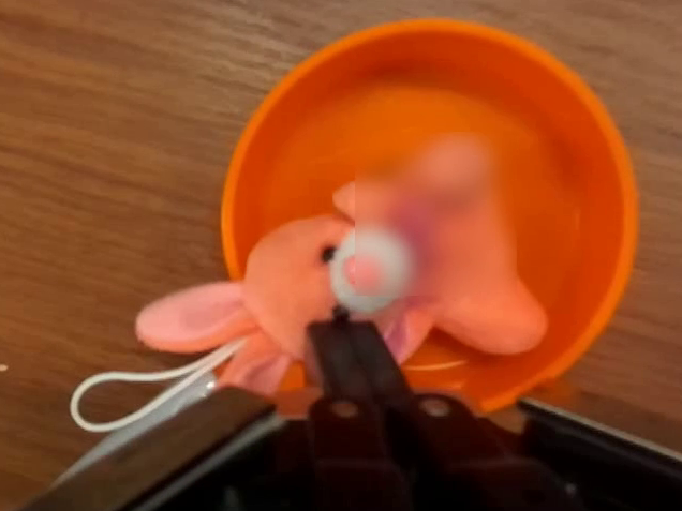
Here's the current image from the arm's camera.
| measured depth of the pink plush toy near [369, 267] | 16.4 centimeters. |
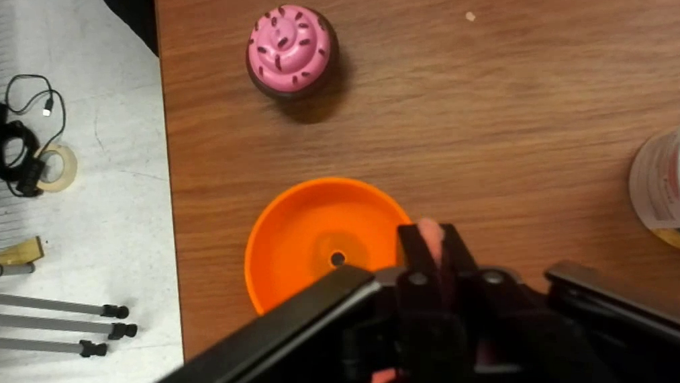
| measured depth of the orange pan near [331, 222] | 27.2 centimeters. |
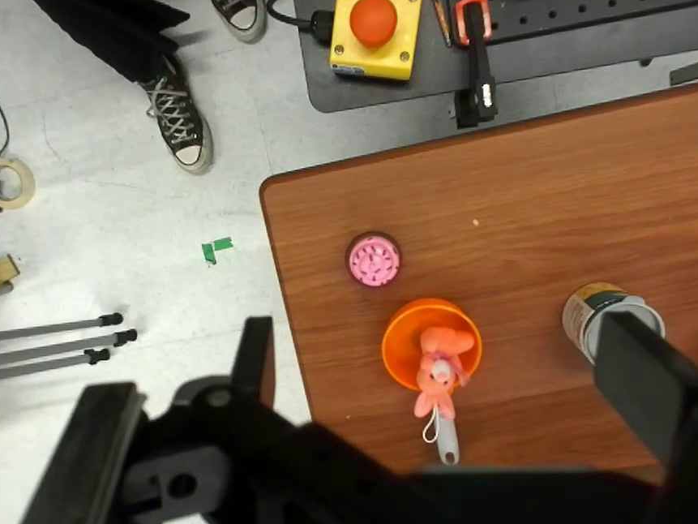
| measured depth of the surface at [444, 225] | 54.6 centimeters. |
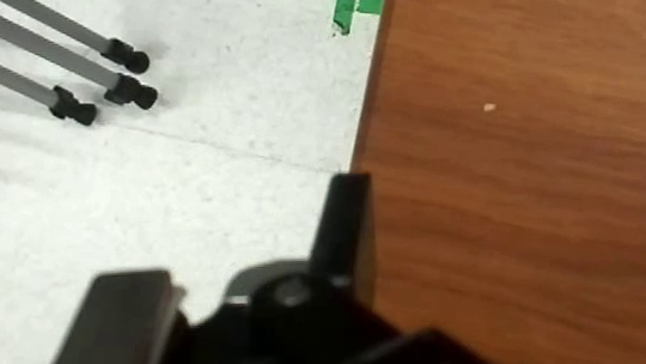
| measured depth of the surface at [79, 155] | 118.1 centimeters. |
